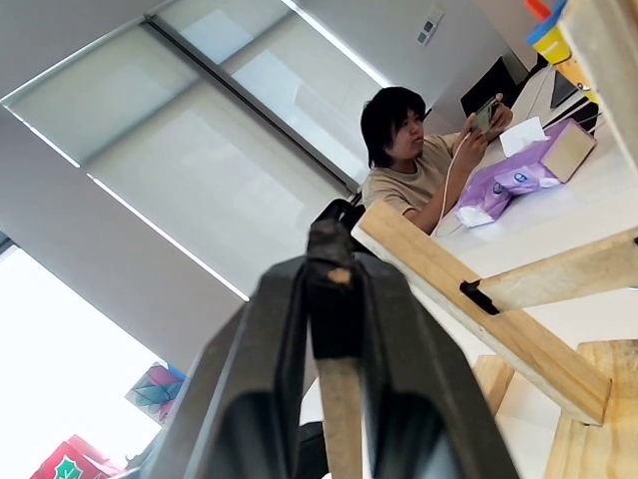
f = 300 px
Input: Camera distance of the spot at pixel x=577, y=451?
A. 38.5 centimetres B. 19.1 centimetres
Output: B. 19.1 centimetres
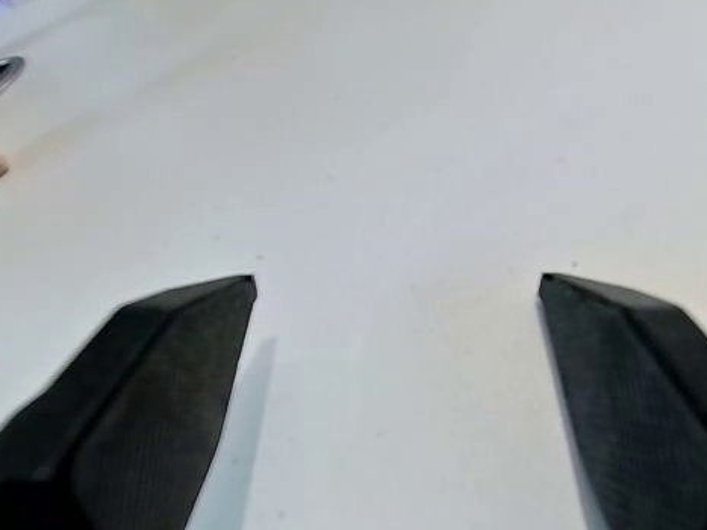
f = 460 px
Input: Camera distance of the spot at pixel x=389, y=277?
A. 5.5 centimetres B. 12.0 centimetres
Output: B. 12.0 centimetres
